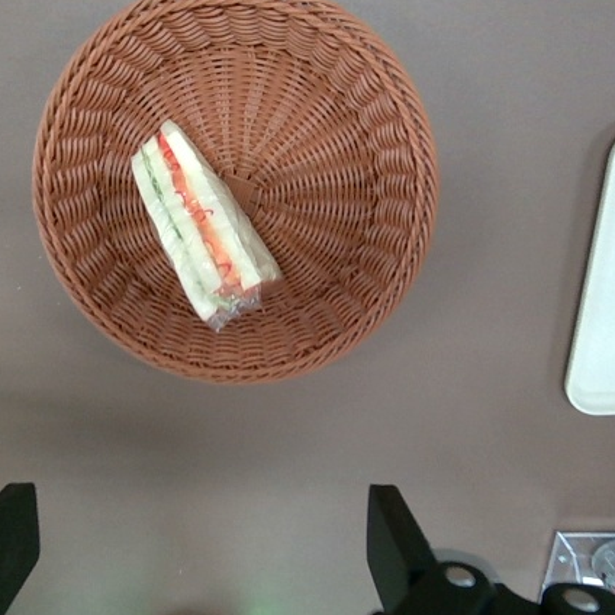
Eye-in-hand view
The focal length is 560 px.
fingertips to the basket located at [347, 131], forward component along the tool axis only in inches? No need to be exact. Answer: Roughly 11 inches
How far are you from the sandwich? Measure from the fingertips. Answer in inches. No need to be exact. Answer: Roughly 9 inches
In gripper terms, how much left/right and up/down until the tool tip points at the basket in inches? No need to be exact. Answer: Right: 3 inches; up: 6 inches
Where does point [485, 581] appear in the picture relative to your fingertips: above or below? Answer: Below
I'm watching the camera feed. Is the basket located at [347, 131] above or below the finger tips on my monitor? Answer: Above
